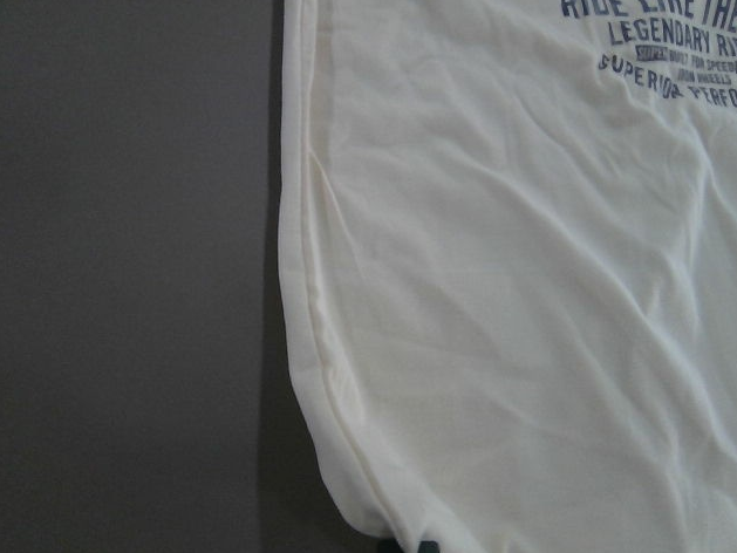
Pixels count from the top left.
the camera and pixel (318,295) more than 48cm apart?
no

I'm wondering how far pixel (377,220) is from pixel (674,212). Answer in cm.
roughly 13.8cm

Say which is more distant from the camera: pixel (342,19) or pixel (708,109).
pixel (708,109)

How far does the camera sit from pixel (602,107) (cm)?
roughly 25.0cm

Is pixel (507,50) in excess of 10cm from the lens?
yes

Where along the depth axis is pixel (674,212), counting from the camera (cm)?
roughly 24.5cm

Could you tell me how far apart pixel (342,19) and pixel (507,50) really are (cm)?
roughly 7.5cm

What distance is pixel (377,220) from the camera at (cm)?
roughly 21.2cm

